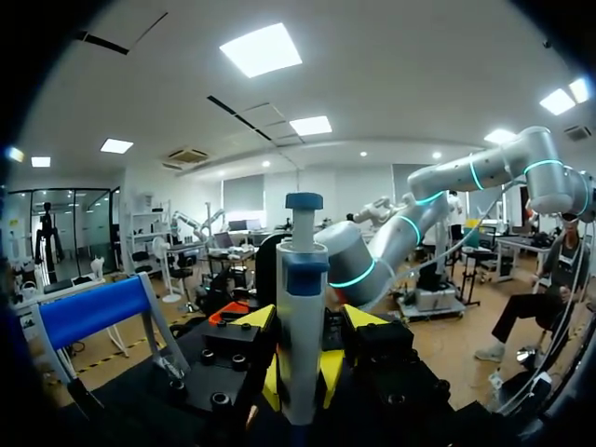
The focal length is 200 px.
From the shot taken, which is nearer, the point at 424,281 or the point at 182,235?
the point at 424,281

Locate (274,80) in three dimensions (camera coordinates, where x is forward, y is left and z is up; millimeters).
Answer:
(1655, 361, 1661)

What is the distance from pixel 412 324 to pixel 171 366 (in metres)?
2.08

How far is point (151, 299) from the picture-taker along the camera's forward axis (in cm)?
29.0

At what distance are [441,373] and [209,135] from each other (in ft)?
13.83

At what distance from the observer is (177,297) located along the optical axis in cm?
248.1

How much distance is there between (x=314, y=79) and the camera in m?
1.69

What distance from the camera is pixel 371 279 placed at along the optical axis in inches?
13.82

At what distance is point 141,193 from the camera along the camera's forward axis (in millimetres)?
3285

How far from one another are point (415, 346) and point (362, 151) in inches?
151.86

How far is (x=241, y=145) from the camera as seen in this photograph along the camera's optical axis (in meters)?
3.54

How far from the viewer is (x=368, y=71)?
1.48 metres

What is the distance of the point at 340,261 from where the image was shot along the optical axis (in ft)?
1.11

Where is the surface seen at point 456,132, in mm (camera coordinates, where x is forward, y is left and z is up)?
(2528, -2772, 1871)

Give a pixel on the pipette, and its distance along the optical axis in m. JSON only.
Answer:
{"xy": [300, 308], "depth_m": 0.078}

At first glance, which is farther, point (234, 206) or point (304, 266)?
point (234, 206)

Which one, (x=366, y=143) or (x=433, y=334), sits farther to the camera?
(x=366, y=143)

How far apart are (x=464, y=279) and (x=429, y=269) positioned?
490 mm
